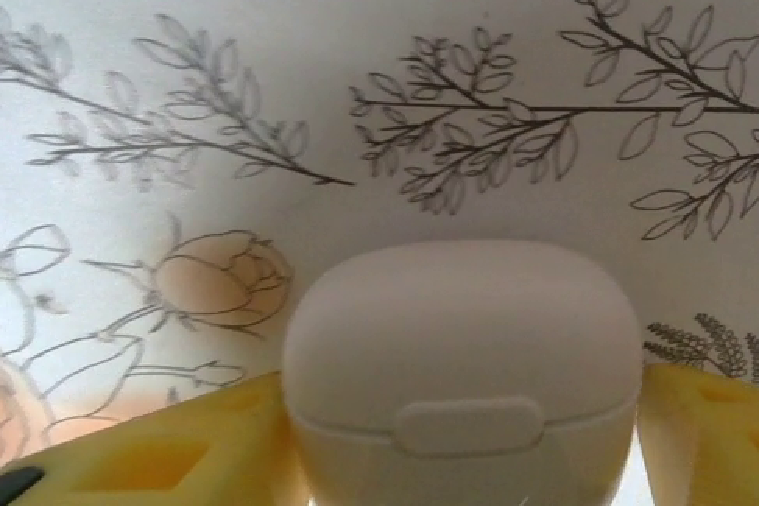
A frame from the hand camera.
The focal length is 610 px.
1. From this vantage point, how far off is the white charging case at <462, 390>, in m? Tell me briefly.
Depth: 0.071 m.
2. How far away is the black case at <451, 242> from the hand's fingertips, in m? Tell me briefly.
I don't see a black case.
